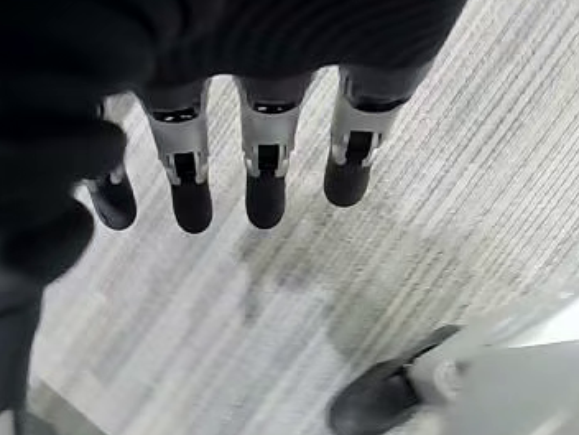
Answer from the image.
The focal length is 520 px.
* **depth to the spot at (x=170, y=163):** 17.1 centimeters
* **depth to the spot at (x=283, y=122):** 13.9 centimeters
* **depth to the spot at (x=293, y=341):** 56.3 centimeters
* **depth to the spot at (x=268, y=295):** 56.9 centimeters
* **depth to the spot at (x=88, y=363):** 56.7 centimeters
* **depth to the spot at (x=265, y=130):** 14.1 centimeters
